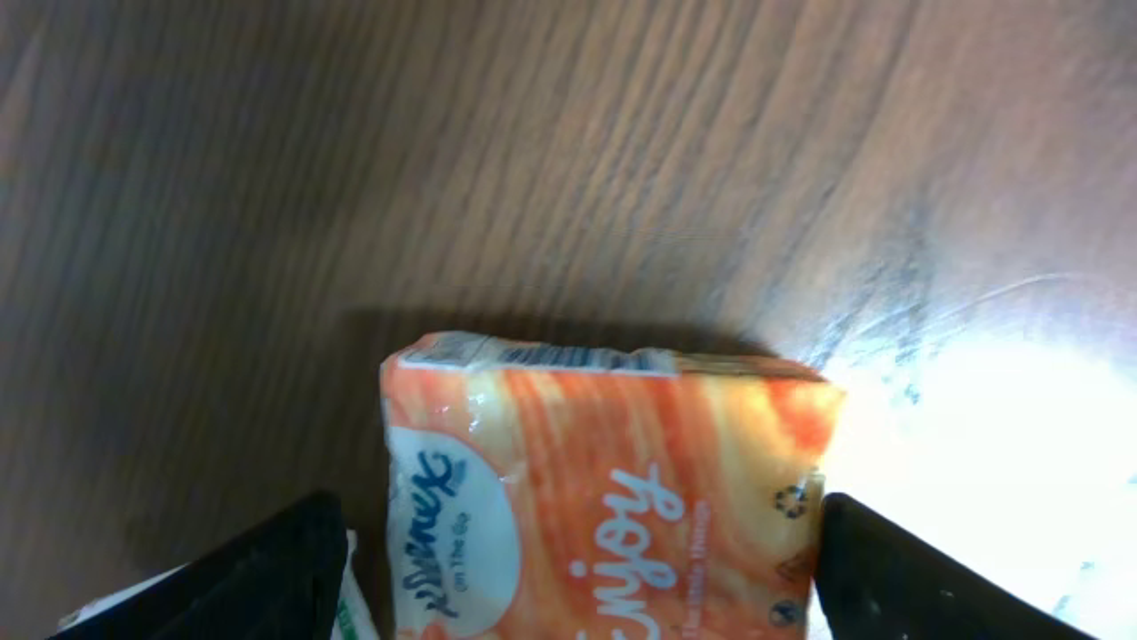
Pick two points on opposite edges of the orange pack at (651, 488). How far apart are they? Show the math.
Actual size ~ 6.7 cm
Edge pixels: (391, 484), (821, 491)
Size in the image = sqrt((821 - 391)**2 + (491 - 484)**2) = 430 px
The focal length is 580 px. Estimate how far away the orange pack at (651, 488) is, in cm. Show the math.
Distance = focal length * actual size / size in the image = 580 * 6.7 / 430 = 9.0 cm
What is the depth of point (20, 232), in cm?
12.5
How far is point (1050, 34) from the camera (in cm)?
10.8
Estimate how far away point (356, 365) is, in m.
0.12
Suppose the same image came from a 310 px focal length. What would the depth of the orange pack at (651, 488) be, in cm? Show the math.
Distance = focal length * actual size / size in the image = 310 * 6.7 / 430 = 4.8 cm
